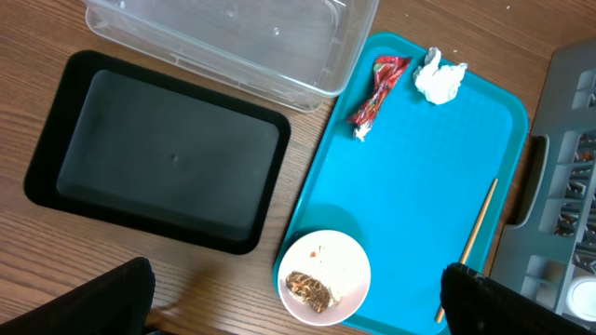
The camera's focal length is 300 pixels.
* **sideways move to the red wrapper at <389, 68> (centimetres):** right 13
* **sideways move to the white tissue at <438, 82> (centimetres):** right 20
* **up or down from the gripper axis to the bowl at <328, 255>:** down
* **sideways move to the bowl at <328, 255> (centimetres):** right 4
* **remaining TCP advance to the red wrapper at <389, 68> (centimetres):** 37
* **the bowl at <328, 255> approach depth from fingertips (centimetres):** 25
